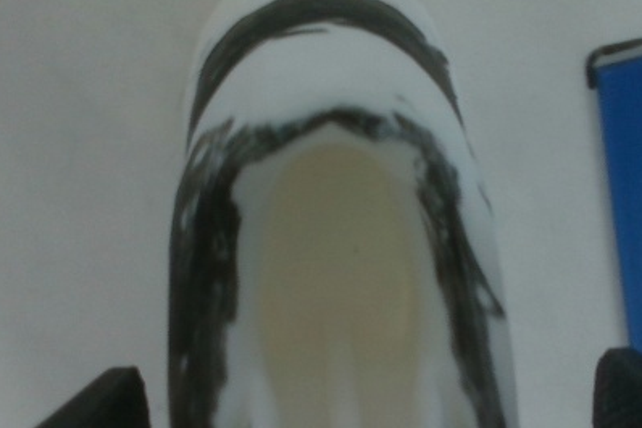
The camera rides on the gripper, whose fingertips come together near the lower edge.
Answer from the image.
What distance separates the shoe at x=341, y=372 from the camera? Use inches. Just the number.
4.0
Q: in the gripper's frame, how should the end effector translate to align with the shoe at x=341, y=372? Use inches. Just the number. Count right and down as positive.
(-0.2, -0.7)
